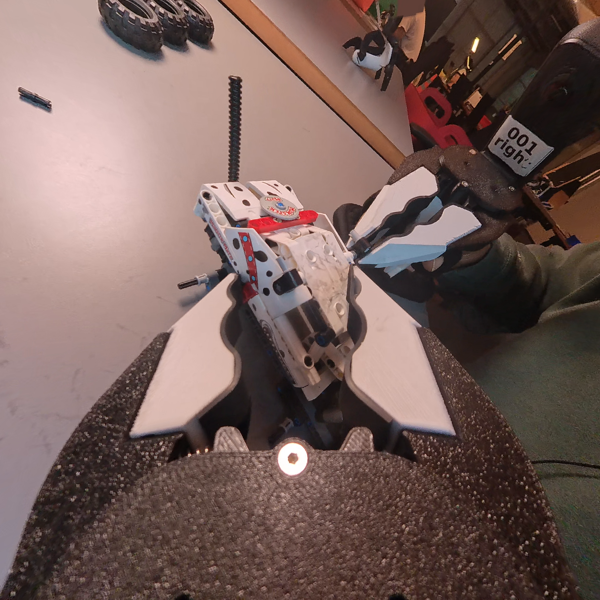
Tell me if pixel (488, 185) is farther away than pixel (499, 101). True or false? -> False
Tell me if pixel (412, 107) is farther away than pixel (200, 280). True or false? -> True
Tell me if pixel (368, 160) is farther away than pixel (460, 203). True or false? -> True
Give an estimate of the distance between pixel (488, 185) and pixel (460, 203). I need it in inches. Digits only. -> 0.9
